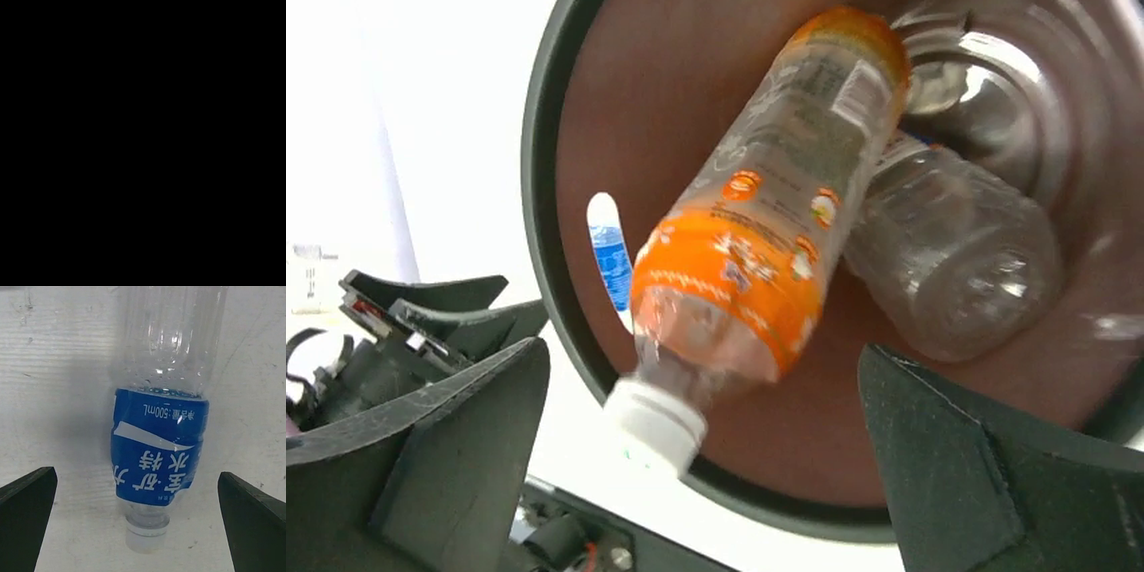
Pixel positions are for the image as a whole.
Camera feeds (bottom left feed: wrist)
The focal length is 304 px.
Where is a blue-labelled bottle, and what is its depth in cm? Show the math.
Location: (160, 446)
Opposite edges: (116, 394), (207, 407)
Apparent size = sqrt((207 - 116)**2 + (407 - 394)**2) = 92 px
Physical size ~ 5.9 cm
Depth = focal length * physical size / apparent size = 304 * 5.9 / 92 = 19.5 cm
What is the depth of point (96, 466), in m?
0.239
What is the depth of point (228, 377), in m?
0.244
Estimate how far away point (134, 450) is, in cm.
18.2
